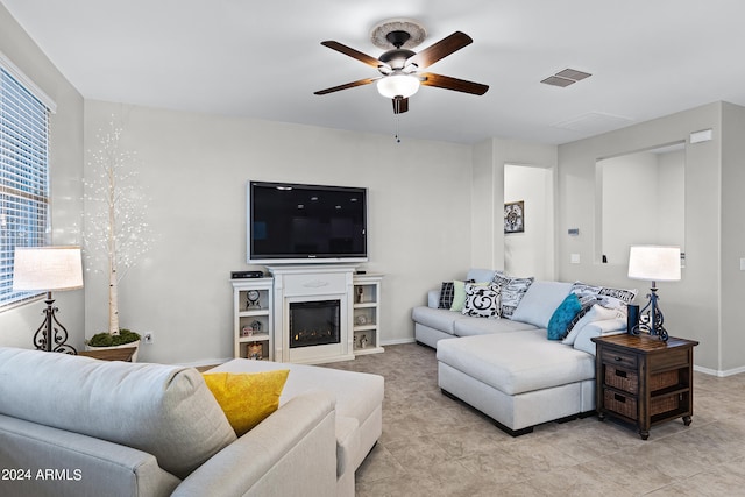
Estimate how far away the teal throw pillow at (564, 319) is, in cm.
322.9
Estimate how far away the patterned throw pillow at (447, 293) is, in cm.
497.7
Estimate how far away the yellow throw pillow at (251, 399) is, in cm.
134.6
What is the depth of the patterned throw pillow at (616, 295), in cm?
356.6
